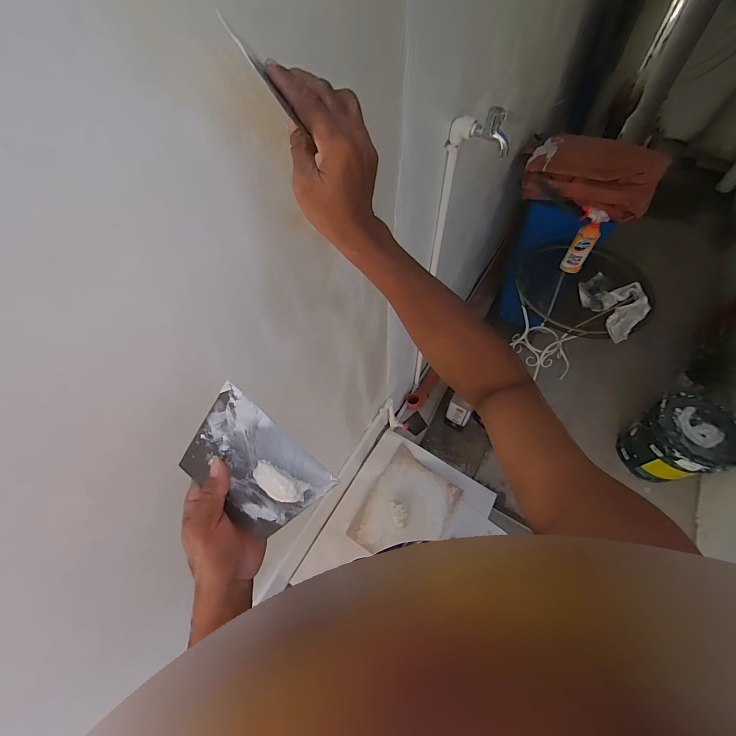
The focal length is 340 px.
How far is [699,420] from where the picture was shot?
1.35 m

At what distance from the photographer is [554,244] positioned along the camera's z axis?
52.98 inches

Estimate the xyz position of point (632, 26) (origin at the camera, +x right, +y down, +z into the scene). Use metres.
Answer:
(1.095, -1.416, 1.418)

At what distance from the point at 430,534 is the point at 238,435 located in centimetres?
125.4

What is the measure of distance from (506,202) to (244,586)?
5.555ft

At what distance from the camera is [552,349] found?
4.925 ft

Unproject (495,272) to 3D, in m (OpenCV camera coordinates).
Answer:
(0.647, -0.480, 1.730)

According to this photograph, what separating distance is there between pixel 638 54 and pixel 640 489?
75.45 inches

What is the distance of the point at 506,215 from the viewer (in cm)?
155.6

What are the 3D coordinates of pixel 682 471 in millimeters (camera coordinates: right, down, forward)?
(1244, 411, 1351)

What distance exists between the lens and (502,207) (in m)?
1.55

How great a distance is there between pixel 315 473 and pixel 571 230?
1362 millimetres

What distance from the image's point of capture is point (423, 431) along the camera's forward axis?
5.388 feet

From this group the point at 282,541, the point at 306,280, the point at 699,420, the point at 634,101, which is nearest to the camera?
the point at 306,280

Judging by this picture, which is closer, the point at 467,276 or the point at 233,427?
the point at 233,427

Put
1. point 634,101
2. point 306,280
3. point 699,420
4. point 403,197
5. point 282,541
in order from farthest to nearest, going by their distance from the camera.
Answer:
point 634,101 > point 699,420 > point 282,541 > point 403,197 > point 306,280

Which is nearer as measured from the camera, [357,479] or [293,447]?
[293,447]

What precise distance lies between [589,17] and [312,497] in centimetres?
250.3

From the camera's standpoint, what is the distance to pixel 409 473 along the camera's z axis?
149.9cm

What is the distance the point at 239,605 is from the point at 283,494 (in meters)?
0.12

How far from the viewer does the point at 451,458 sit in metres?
1.59

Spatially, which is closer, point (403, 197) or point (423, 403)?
point (403, 197)

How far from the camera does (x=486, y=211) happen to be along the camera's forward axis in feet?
5.18
